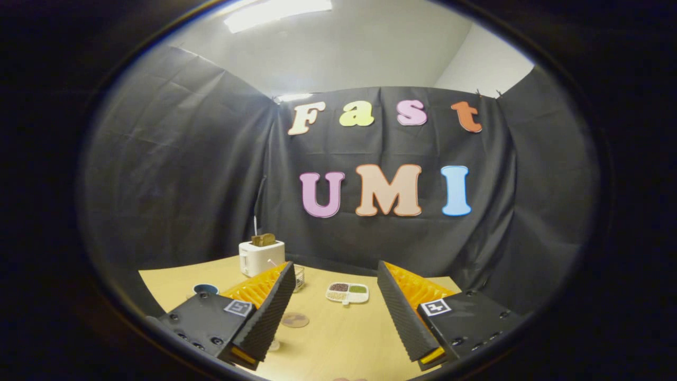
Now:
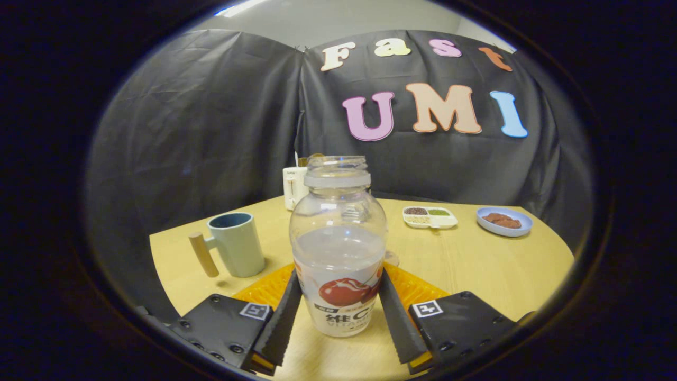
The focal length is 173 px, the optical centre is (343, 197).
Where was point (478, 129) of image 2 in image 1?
[417, 211]
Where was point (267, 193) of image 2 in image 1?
[228, 252]
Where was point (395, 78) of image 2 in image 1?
[350, 155]
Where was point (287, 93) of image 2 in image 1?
[253, 156]
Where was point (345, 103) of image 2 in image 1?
[302, 177]
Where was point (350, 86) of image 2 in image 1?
[309, 159]
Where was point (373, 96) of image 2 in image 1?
[326, 175]
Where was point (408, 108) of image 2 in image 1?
[355, 190]
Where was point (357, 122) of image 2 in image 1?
[310, 198]
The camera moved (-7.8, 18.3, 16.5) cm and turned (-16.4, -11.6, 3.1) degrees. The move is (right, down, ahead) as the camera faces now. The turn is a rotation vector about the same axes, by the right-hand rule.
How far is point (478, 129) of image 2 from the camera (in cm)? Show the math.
Same point in image 1: (417, 211)
Lens distortion: too large to triangulate
Depth by eye ≈ 54.3 cm
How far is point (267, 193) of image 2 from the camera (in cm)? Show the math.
Same point in image 1: (228, 252)
Lens distortion: too large to triangulate
Depth by eye ≈ 102.4 cm
